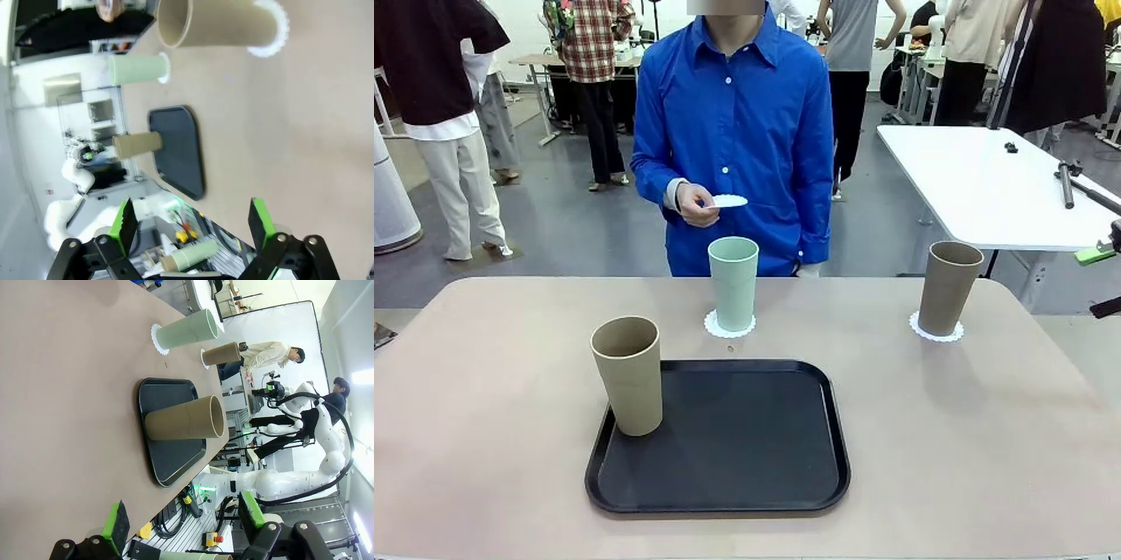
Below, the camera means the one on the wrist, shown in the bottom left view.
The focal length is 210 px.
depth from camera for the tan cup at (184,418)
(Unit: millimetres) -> 407
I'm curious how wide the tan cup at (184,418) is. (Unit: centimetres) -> 7.5
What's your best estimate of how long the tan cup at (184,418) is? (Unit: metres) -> 0.176
